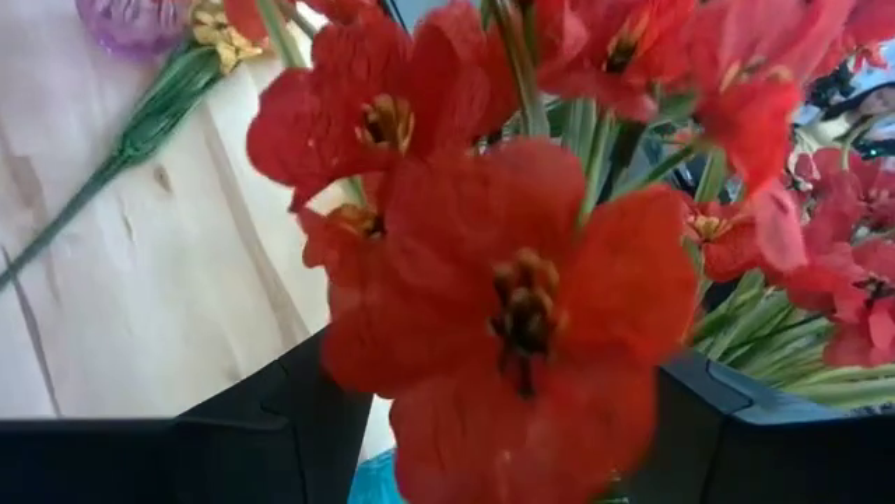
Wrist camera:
When adding a border on one side to centre the purple vase, which side is left without a border, right or left?
a: right b: left
Answer:
a
From the point of view of a person staring straight into this camera, is the purple vase toward their right or left?
a: left b: right
Answer:
b
